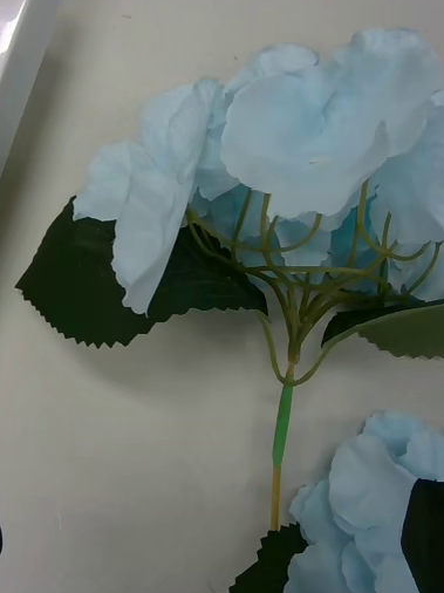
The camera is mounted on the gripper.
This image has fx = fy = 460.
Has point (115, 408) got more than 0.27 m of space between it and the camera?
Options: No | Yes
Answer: No
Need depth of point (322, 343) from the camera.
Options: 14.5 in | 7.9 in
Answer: 7.9 in
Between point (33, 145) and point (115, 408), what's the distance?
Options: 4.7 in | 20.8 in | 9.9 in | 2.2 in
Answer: 4.7 in
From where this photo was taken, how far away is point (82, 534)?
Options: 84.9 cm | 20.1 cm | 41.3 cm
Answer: 20.1 cm
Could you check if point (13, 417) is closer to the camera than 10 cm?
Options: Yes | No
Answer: No
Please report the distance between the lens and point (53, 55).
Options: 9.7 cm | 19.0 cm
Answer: 19.0 cm
